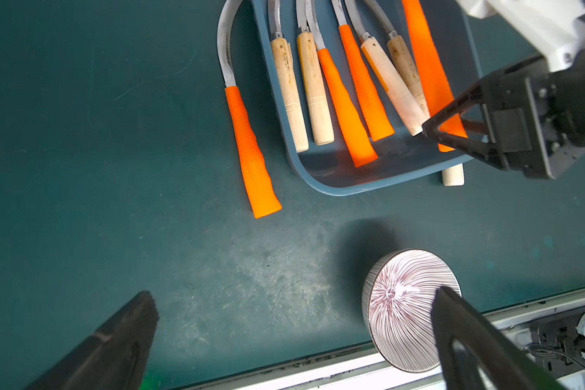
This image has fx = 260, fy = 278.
Tell me the sideways offset of the orange-handled sickle at (x=265, y=204) relative to the end effector. Report lengths in meters. Roughly is fine. Format: JSON Use signs: + is right.
Answer:
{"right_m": -0.02}
how far forward along the gripper's pointing direction is the orange-handled sickle at (x=265, y=204) relative to the finger tips
Report lengths in meters. Roughly is fine. Format: JSON
Answer:
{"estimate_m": 0.18}
